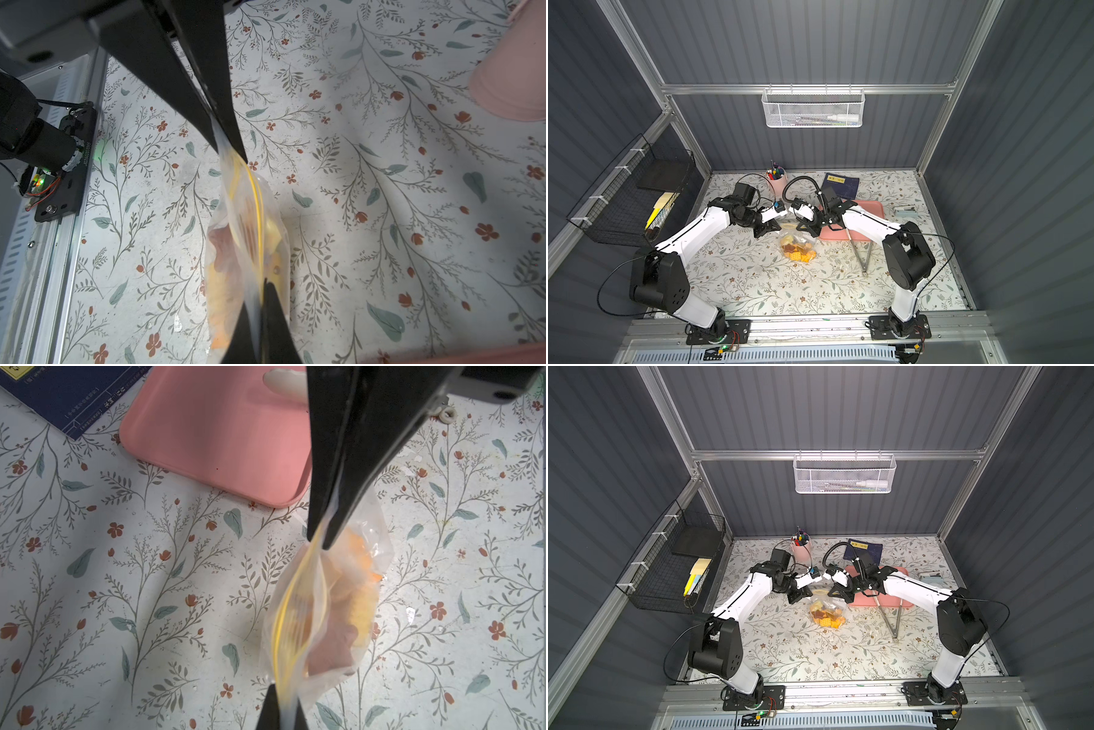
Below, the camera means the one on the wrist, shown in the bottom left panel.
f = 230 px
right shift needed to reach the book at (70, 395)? nope
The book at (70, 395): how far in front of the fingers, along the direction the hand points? The book at (70, 395) is 25.7 centimetres ahead.
